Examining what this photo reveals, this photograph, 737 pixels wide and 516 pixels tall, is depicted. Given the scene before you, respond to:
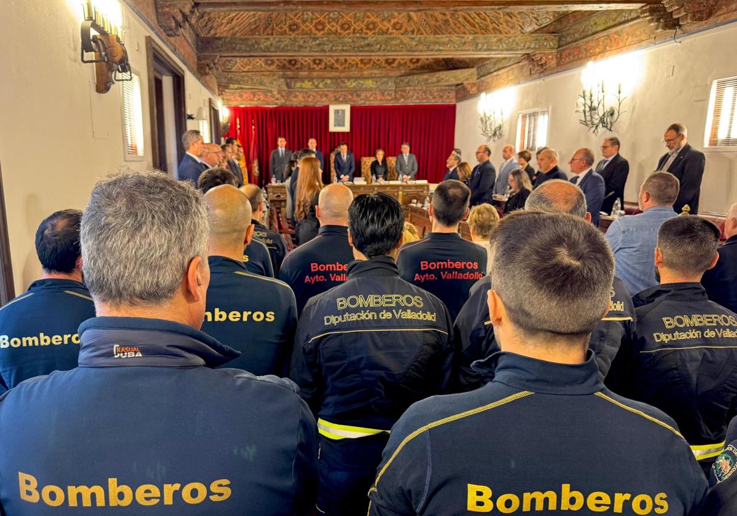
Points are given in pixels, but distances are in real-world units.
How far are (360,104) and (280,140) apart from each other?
2.92m

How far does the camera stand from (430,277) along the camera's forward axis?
244 centimetres

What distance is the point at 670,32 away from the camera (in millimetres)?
5527

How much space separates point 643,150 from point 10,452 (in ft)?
21.9

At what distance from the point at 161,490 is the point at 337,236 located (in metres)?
1.87

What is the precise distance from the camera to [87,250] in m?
0.78

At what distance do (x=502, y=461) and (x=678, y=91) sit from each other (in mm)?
6052

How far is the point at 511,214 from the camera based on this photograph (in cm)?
110

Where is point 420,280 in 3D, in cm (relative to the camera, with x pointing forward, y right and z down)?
(244, 26, 11)

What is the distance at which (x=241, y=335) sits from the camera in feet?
5.18

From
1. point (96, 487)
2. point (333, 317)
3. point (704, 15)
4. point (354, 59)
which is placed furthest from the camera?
point (354, 59)

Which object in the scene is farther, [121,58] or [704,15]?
[704,15]

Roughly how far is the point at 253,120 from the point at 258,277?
501 inches

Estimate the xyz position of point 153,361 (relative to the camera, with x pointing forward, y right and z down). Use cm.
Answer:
(70, -30, 15)

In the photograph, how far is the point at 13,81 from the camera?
220cm

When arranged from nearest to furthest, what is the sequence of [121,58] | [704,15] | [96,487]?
[96,487] → [121,58] → [704,15]

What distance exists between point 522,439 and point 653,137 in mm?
6179

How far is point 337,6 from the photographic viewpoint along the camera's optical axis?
5762mm

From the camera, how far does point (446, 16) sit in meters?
9.02

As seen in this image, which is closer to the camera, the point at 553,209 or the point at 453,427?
the point at 453,427

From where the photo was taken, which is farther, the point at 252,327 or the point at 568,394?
the point at 252,327

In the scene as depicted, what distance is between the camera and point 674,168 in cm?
481

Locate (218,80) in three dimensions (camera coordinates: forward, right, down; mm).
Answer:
(11266, -3398, -4026)
